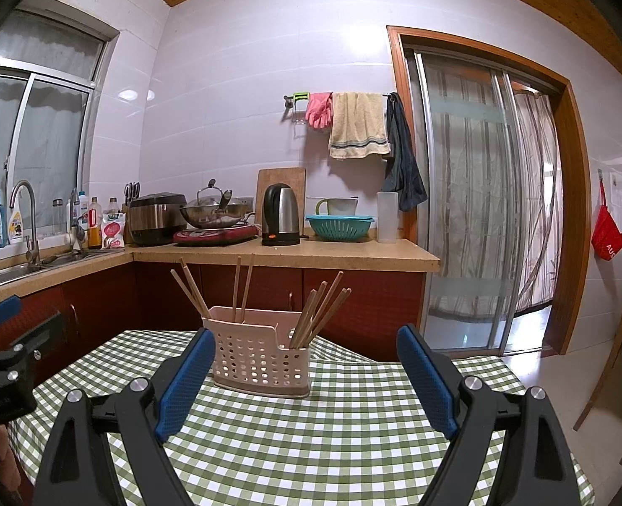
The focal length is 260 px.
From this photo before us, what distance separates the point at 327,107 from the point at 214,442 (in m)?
1.316

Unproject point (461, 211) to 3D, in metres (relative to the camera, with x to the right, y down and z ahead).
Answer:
(0.959, -0.270, 1.419)

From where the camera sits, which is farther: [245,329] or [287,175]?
[287,175]

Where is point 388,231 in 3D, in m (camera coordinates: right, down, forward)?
(0.324, -0.090, 1.039)

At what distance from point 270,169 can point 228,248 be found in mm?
586

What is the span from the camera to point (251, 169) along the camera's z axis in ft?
4.391

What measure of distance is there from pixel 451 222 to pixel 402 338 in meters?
1.590

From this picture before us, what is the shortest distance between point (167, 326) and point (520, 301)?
7.030 ft

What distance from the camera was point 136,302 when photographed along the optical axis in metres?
0.906

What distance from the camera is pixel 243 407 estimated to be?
372 mm

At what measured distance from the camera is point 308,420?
0.349 meters

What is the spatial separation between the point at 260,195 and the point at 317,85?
2.317ft

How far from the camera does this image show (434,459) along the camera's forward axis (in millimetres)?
239

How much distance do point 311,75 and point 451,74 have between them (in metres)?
0.995

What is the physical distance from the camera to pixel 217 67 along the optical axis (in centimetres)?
127.6

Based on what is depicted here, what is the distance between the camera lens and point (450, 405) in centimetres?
6.6

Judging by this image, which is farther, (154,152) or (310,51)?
(154,152)

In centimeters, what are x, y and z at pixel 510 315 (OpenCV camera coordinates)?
(131.6, 39.4, 127.9)

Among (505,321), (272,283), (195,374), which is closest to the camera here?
(195,374)

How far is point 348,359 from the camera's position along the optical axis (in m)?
0.654

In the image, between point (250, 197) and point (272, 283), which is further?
point (250, 197)

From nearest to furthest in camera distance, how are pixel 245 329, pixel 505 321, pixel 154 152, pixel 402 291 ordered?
pixel 245 329 < pixel 402 291 < pixel 505 321 < pixel 154 152

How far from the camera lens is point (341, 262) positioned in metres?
0.738
